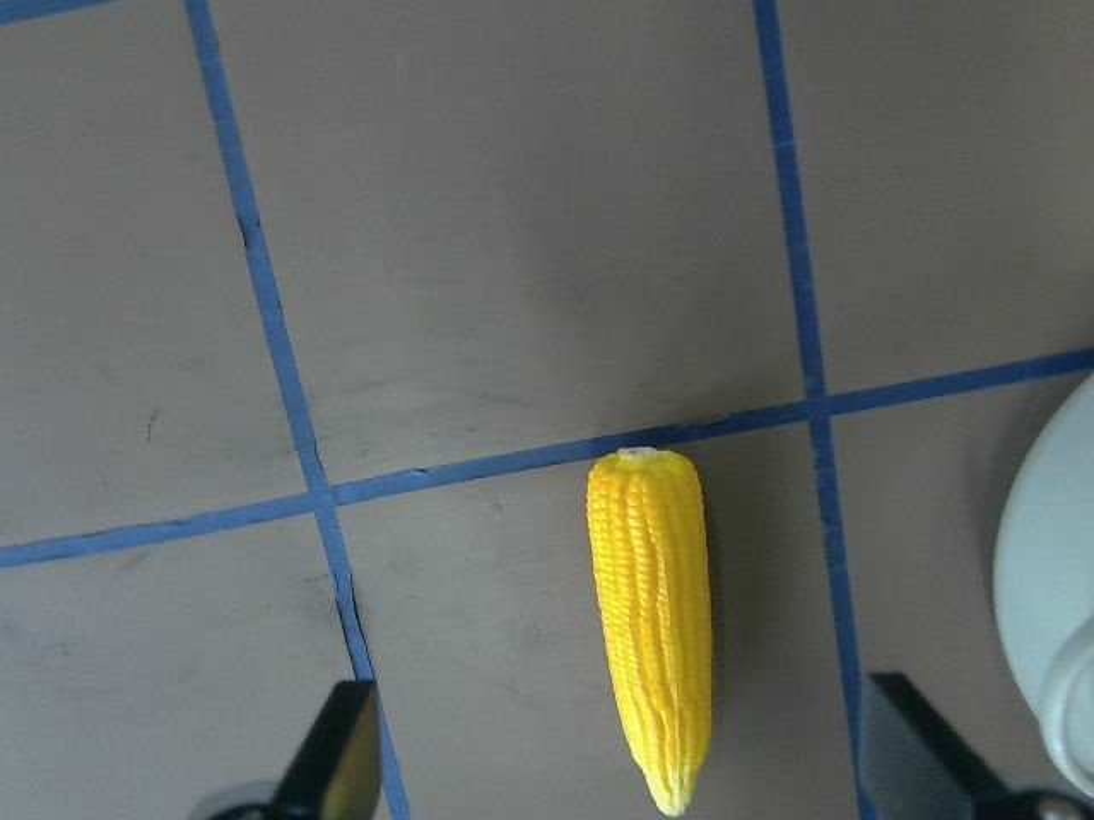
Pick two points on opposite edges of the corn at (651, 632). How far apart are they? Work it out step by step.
Actual span ≈ 4.8 cm
Endpoints: (604, 637), (709, 627)
Span in pixels = √((709 − 604)² + (637 − 627)²) = 105 px
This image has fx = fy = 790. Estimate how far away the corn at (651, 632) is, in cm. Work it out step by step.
Distance from the camera = focal length × actual span / span in pixels = 790 × 4.8 / 105 = 36.1 cm
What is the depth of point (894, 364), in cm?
36.8
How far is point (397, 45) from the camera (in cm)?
34.0
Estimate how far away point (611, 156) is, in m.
0.349
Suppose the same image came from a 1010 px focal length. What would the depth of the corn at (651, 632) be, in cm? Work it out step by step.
Distance from the camera = focal length × actual span / span in pixels = 1010 × 4.8 / 105 = 46.2 cm
